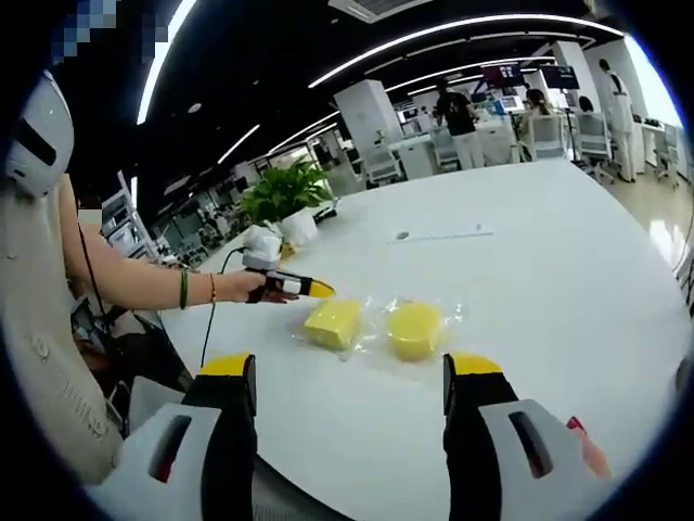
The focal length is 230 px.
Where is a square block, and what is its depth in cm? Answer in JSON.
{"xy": [333, 322], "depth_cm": 37.4}
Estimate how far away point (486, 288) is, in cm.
33.7
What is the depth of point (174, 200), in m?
4.42
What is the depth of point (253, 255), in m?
0.40
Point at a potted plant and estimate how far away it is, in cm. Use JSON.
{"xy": [284, 193], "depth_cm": 81.5}
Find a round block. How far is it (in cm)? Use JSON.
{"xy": [414, 329], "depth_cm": 29.5}
